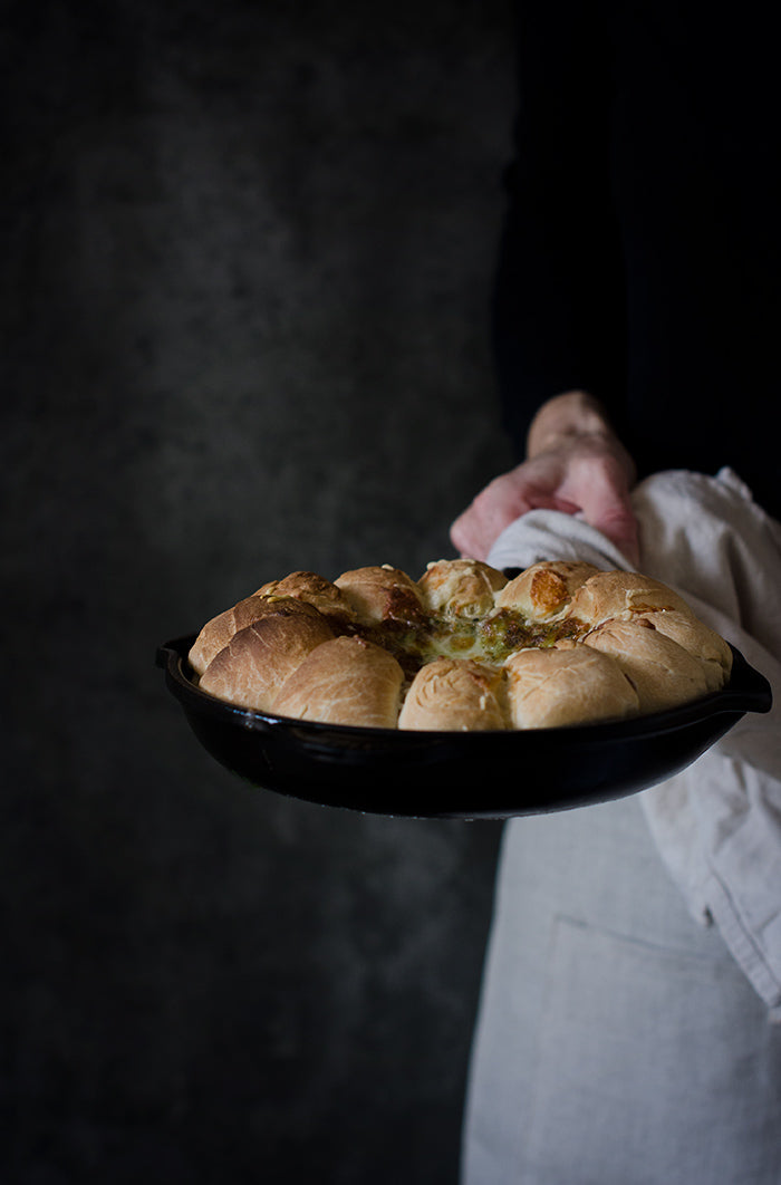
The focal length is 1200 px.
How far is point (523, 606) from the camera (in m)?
0.681
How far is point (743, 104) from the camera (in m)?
0.932
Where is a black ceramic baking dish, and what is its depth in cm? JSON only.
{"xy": [456, 758], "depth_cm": 54.5}
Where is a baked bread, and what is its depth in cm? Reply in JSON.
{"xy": [460, 649], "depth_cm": 66.2}
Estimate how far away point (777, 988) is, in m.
0.855
